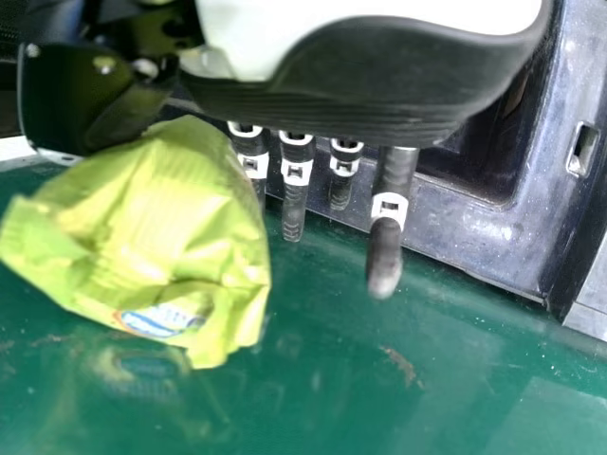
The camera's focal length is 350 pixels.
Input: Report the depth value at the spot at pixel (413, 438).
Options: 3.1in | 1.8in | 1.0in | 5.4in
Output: 3.1in
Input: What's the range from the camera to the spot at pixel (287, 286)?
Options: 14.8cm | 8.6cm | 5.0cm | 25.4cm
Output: 14.8cm
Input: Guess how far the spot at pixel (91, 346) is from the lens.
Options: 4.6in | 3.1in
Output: 3.1in
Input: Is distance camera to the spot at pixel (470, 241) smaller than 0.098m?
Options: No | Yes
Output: No
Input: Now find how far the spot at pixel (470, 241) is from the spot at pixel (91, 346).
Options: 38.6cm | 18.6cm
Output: 18.6cm
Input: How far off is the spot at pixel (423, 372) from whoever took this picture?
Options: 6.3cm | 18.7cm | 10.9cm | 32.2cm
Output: 10.9cm
